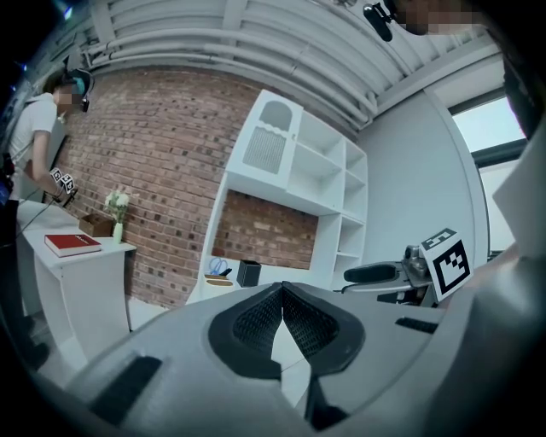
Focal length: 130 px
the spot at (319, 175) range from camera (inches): 38
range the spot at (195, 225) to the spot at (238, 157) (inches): 20
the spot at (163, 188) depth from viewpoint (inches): 26
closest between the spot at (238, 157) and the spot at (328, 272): spot at (238, 157)
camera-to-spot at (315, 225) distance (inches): 41
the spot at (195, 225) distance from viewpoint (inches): 29
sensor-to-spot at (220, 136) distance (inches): 32
